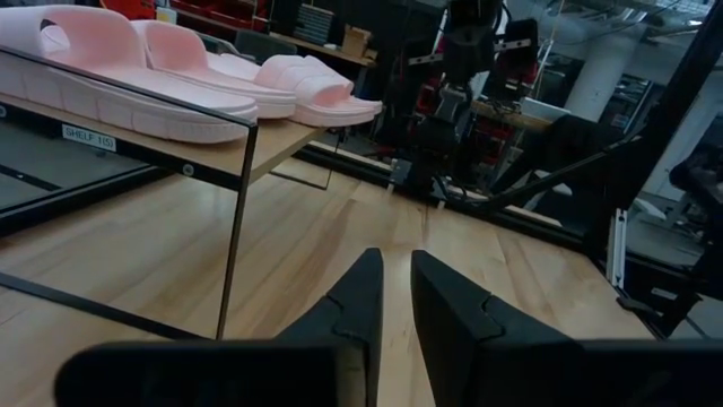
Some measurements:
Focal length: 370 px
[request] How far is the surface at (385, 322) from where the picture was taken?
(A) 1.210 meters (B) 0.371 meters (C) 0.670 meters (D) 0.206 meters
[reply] B
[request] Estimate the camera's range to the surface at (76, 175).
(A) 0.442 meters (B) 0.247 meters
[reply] A
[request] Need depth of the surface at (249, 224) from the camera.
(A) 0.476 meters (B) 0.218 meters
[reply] A
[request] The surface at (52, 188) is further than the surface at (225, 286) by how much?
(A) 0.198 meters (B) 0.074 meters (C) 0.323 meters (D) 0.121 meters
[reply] D
